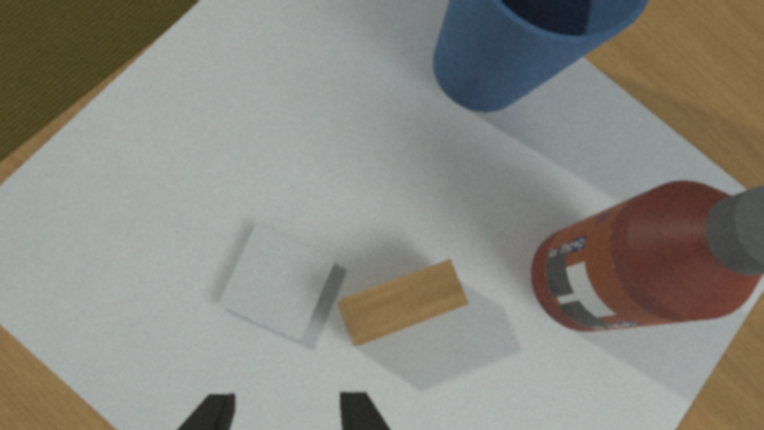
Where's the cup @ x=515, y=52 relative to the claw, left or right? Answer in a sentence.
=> Aligning the TCP with the cup @ x=515, y=52 requires a shift to the right.
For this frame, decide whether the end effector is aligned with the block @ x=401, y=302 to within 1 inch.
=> No
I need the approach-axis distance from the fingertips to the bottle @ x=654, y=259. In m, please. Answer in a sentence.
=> In the gripper's forward direction, the gap from the tips to the bottle @ x=654, y=259 measures 0.050 metres.
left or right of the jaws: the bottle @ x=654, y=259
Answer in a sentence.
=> To reach the bottle @ x=654, y=259, the hand has to go right.
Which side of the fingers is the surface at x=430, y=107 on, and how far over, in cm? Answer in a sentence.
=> The left-right offset of the surface at x=430, y=107 with respect to the end effector is 7.4 centimetres to the right.
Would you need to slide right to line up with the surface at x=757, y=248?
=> Yes
